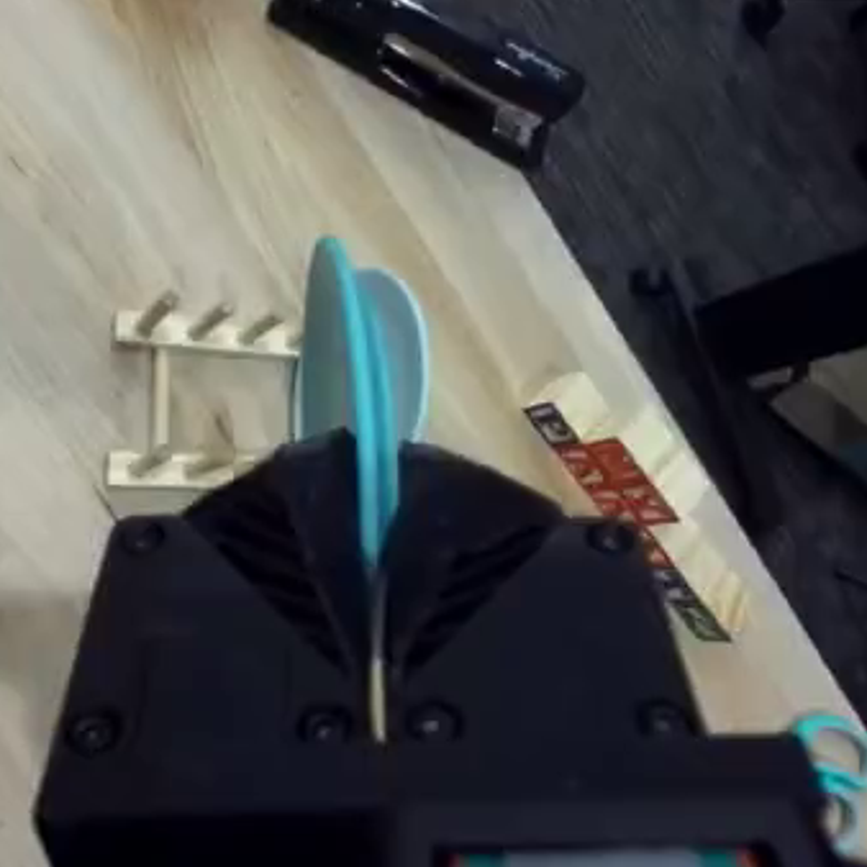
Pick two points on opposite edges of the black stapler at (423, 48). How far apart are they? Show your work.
Real span ≈ 5.3 cm
Edge pixels: (397, 95), (443, 15)
Span in the image = √((443 - 397)² + (95 - 15)²) = 92 px
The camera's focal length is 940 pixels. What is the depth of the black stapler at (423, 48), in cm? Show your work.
Distance = focal length × real span / span in the image = 940 × 5.3 / 92 = 54.2 cm
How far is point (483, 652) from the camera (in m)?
0.14
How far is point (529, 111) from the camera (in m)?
0.54
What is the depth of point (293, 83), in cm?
52.1
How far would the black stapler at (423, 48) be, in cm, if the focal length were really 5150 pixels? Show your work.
Distance = focal length × real span / span in the image = 5150 × 5.3 / 92 = 296.7 cm
